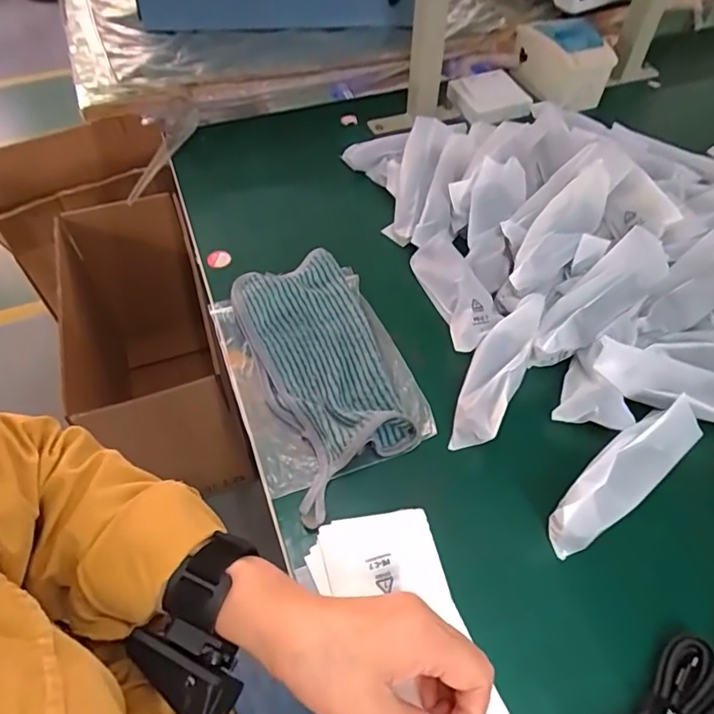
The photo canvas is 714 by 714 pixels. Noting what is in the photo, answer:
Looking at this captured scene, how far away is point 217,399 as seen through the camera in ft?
3.046

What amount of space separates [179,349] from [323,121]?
853 mm

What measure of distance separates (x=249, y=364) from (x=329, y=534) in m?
0.170

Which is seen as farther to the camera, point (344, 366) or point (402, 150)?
point (402, 150)

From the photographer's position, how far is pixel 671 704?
0.311 metres

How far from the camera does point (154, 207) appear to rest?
1148mm

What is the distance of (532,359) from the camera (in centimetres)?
47.0

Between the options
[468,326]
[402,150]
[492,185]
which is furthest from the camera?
[402,150]

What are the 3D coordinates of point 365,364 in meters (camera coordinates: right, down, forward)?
(0.008, 0.007, 0.468)

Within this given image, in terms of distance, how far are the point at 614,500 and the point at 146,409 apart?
0.731 meters

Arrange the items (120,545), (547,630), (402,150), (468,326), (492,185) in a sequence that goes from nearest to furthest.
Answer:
(120,545), (547,630), (468,326), (492,185), (402,150)

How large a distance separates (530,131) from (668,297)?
0.240 m

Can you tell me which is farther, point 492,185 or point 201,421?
point 201,421

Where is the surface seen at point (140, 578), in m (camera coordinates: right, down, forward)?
(-0.120, 0.123, 0.295)

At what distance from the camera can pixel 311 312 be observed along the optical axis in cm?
49.9

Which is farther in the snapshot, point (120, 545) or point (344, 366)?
point (344, 366)

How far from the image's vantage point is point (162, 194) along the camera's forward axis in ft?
3.714

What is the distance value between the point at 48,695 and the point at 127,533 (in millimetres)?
114

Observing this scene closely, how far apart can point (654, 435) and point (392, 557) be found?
0.216 m

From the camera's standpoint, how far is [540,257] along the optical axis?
1.560 ft

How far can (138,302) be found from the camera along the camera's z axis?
4.293 feet

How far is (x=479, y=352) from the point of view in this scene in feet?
1.517

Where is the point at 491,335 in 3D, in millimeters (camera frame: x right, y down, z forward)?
(118, -18, 466)
